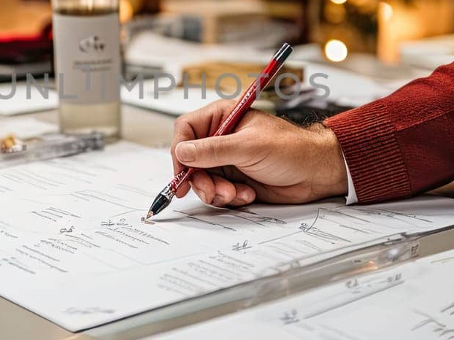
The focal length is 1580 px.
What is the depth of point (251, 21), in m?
1.583
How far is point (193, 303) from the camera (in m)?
0.835
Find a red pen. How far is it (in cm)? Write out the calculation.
Location: (227, 122)
Opposite edges: (147, 218), (290, 45)
Size in the image = √((290 - 147)² + (218 - 45)²) = 224 px
Physical size ≈ 14.2 cm
Depth = focal length × physical size / size in the image = 1580 × 14.2 / 224 = 100.2 cm
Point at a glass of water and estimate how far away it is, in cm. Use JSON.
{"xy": [86, 37], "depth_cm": 114.5}
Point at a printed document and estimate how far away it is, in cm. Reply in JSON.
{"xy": [108, 241], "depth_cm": 92.1}
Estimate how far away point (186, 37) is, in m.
1.589
